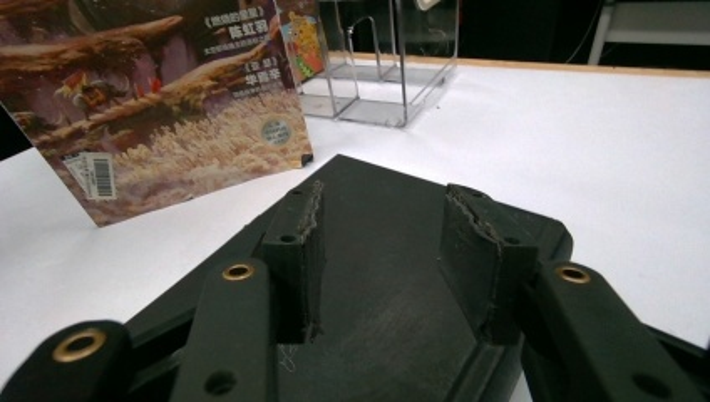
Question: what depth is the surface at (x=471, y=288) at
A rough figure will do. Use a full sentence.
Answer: The photo places the surface at (x=471, y=288) at a depth of 0.09 m.

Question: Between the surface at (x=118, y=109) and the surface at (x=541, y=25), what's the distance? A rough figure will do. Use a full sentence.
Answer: As the crow flies, the surface at (x=118, y=109) to the surface at (x=541, y=25) is 1.65 m.

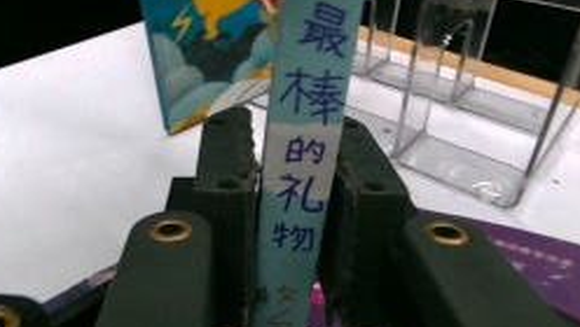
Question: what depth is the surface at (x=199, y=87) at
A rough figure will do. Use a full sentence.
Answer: The photo places the surface at (x=199, y=87) at a depth of 0.38 m.

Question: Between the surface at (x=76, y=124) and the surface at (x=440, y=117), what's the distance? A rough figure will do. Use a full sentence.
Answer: As the crow flies, the surface at (x=76, y=124) to the surface at (x=440, y=117) is 0.29 m.

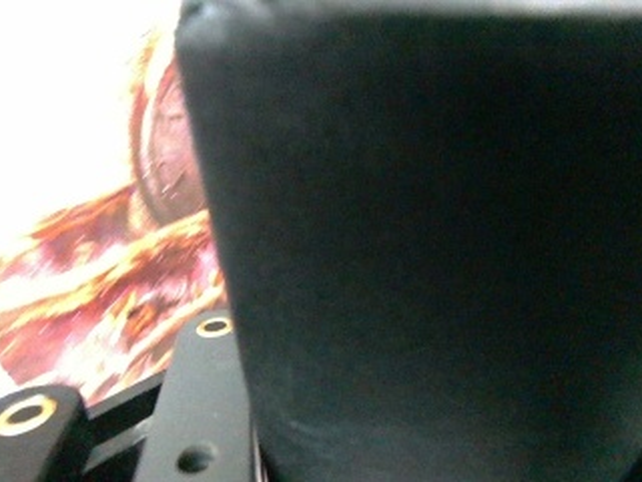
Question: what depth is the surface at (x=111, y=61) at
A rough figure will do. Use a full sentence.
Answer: The photo places the surface at (x=111, y=61) at a depth of 0.16 m.

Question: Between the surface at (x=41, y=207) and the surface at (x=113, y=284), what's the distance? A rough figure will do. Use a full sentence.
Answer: As the crow flies, the surface at (x=41, y=207) to the surface at (x=113, y=284) is 0.04 m.

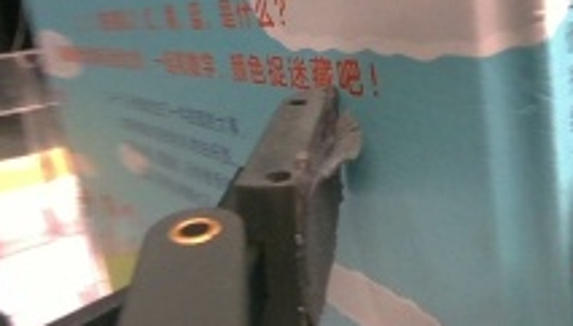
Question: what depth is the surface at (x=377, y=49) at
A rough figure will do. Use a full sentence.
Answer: The photo places the surface at (x=377, y=49) at a depth of 0.09 m.

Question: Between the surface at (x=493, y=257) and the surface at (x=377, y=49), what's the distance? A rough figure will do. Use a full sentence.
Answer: As the crow flies, the surface at (x=493, y=257) to the surface at (x=377, y=49) is 0.04 m.

